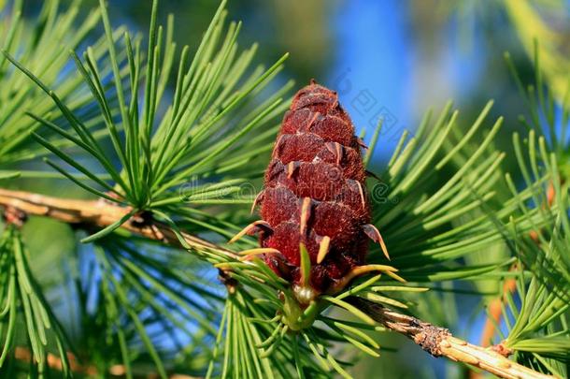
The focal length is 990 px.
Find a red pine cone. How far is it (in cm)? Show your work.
Pixel: (318, 186)
Endpoints: (316, 85), (316, 291)
Apparent span = 291 - 85 = 206 px
Physical span ≈ 2.9 cm
Distance = focal length * physical span / apparent span = 990 * 2.9 / 206 = 13.9 cm
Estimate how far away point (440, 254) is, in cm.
15.5
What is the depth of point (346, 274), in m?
0.141
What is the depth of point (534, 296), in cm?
13.6
